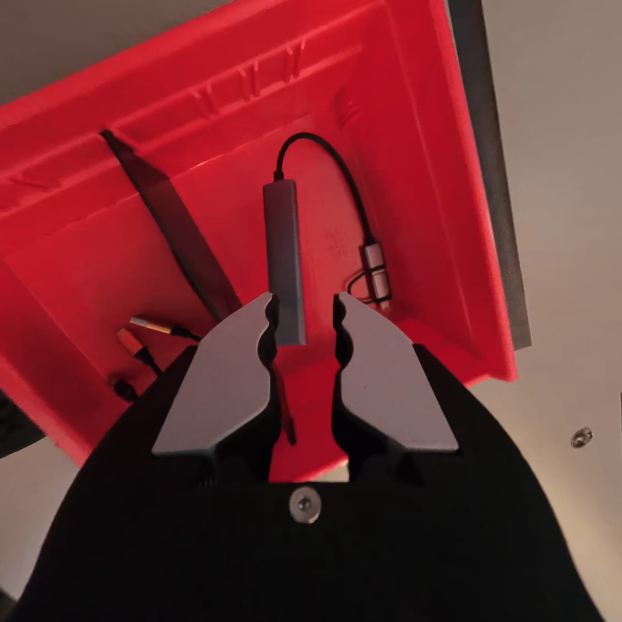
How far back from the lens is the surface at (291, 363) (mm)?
250 mm or so.
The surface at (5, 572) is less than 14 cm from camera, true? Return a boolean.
false
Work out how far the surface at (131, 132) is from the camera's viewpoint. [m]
The surface at (131, 132) sits about 0.130 m away.
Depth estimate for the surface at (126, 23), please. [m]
That's 0.171 m.
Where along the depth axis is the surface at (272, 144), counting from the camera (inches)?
Maybe 7.9 in.
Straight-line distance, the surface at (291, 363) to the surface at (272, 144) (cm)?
~17.5 cm
